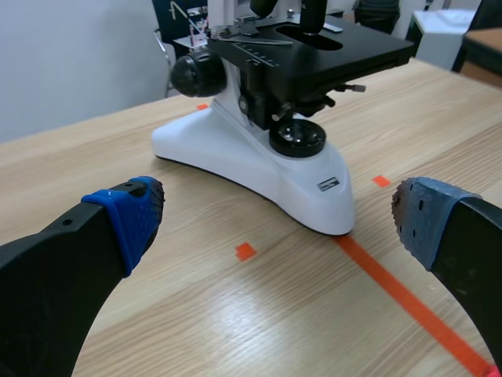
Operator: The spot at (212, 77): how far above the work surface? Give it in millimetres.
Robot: 127 millimetres
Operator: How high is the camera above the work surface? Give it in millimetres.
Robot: 272 millimetres
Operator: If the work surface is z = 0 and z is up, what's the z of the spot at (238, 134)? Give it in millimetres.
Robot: 65 millimetres
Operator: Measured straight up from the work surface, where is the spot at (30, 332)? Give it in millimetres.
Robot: 208 millimetres
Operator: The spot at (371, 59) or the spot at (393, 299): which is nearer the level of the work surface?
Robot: the spot at (393, 299)
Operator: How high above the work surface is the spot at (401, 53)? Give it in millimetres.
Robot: 180 millimetres
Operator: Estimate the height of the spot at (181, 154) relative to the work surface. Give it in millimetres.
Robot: 29 millimetres
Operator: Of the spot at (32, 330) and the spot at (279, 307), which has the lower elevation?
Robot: the spot at (279, 307)
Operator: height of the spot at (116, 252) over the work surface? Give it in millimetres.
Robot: 194 millimetres
